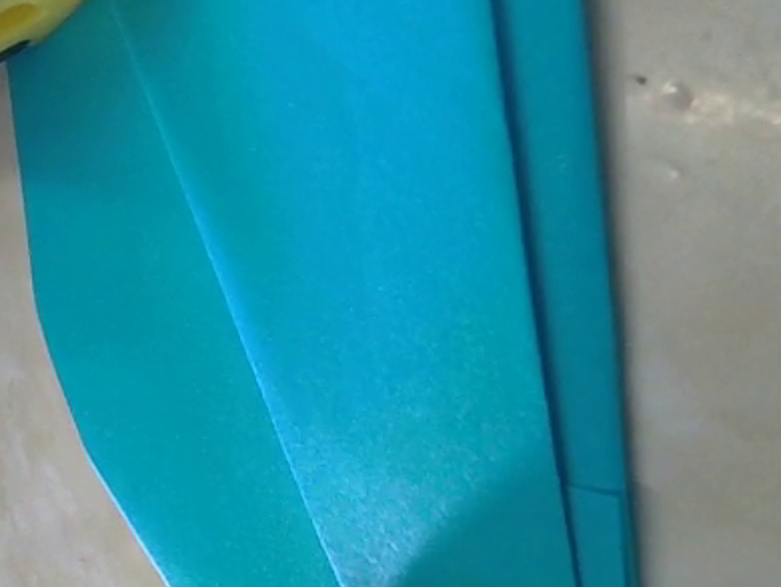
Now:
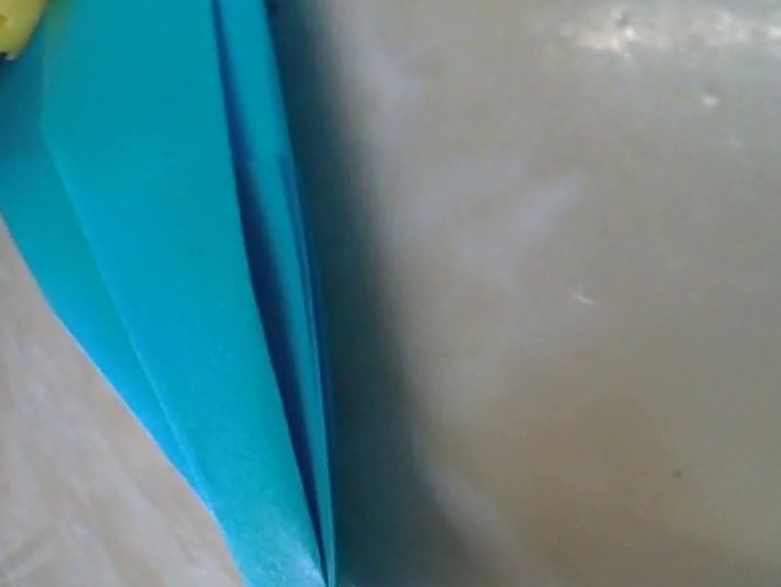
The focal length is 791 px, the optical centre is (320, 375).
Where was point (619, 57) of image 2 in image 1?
out of view
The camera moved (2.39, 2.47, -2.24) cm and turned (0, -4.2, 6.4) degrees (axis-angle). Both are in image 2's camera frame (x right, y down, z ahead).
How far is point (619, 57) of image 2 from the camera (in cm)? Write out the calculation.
Same point in image 1: out of view, so can't triangulate
Estimated depth ≈ 6.1 cm
